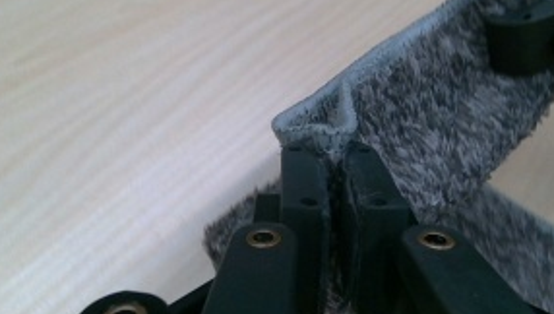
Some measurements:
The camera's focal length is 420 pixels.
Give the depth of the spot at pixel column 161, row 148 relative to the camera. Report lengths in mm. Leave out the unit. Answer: 221
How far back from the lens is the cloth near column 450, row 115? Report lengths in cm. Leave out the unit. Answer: 13.5
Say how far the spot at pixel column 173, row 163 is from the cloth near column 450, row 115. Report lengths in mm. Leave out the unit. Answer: 138
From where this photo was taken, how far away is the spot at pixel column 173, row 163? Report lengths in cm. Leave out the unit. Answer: 21.7
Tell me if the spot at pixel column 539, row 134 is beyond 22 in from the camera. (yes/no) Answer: No.
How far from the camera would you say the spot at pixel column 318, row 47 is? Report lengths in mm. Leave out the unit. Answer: 278
